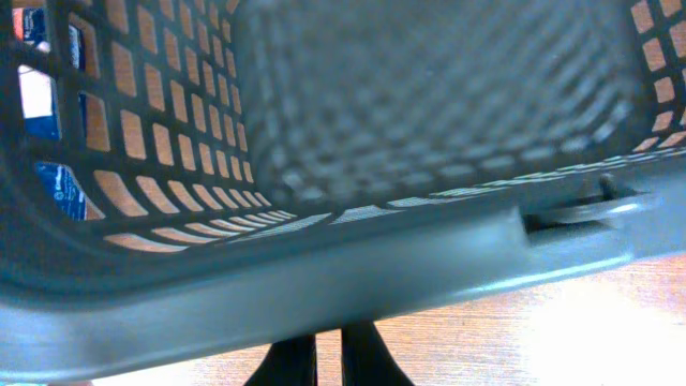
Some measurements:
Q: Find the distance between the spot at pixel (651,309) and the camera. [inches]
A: 12.6
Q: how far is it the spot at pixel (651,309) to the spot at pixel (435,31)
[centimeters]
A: 33.0
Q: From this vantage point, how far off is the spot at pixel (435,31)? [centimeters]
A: 33.2
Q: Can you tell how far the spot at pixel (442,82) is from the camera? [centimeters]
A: 32.7
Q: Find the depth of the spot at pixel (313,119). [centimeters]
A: 32.9
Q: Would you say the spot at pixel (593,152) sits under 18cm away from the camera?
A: No.
